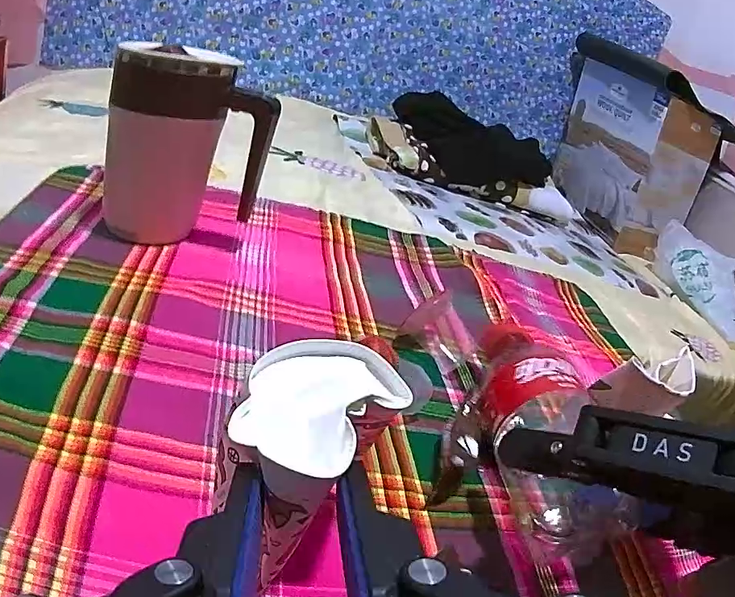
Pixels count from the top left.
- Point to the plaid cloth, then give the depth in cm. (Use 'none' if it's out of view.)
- x=3, y=396, 17.1 centimeters
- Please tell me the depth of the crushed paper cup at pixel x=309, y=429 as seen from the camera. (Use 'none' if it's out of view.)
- 11.1 centimeters.
